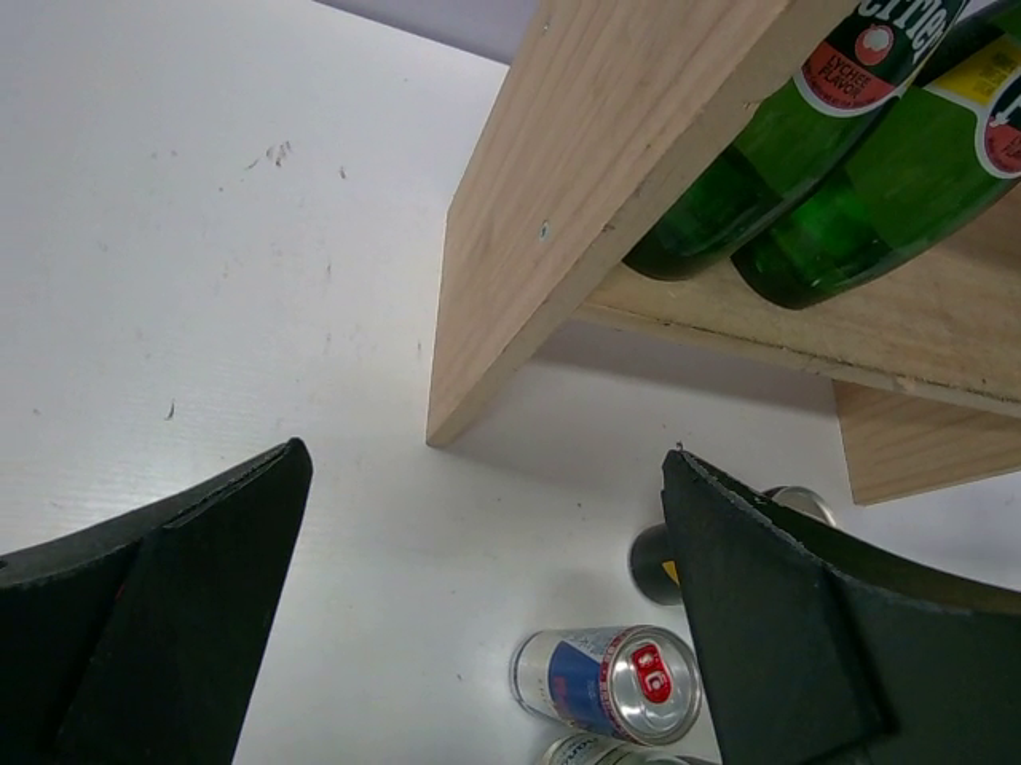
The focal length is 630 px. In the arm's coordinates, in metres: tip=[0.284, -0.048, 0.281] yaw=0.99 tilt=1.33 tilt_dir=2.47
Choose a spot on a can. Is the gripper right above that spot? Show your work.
Can: pixel (626, 684)
Where the gripper would land: (342, 587)
Error right in the picture ≈ 0.119 m
Error up in the picture ≈ -0.051 m
Picture right, in the arm's axes = (cos(yaw), sin(yaw)) = (cos(0.99), sin(0.99)) = (0.549, 0.836)
Picture up, in the arm's axes = (-sin(yaw), cos(yaw)) = (-0.836, 0.549)
Move = error right * picture right + error up * picture up = 0.119 * (0.549, 0.836) + (-0.051) * (-0.836, 0.549) = (0.108, 0.071) m
New position = tip + move = (0.284, -0.048) + (0.108, 0.071) = (0.392, 0.023) m
Length of the move = sqrt(0.108^2 + 0.071^2) = 0.129 m
Lined up (within 0.02 m)? 0.129 >= 0.02, so no
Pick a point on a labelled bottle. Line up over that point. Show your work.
Labelled bottle: pixel (814, 120)
Where the gripper would land: (342, 587)
Error right in the picture ≈ 0.090 m
Error up in the picture ≈ 0.108 m
Picture right, in the arm's axes = (cos(yaw), sin(yaw)) = (cos(0.99), sin(0.99)) = (0.549, 0.836)
Picture up, in the arm's axes = (-sin(yaw), cos(yaw)) = (-0.836, 0.549)
Move = error right * picture right + error up * picture up = 0.090 * (0.549, 0.836) + 0.108 * (-0.836, 0.549) = (-0.041, 0.135) m
New position = tip + move = (0.284, -0.048) + (-0.041, 0.135) = (0.243, 0.087) m
Length of the move = sqrt((-0.041)^2 + 0.135^2) = 0.141 m
Lined up already (within 0.02 m)? 0.141 >= 0.02, so no
